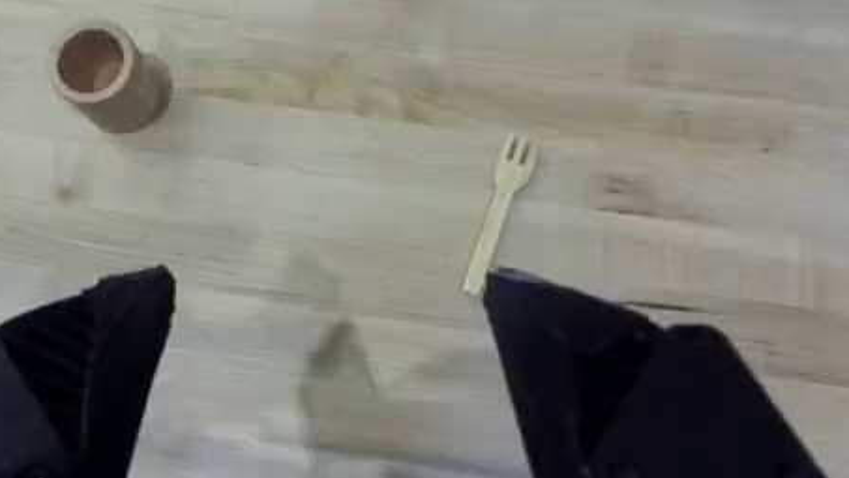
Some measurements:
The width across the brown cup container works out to 2 in.
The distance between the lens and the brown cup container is 19 in.
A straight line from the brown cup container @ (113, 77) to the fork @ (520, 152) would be 11 in long.
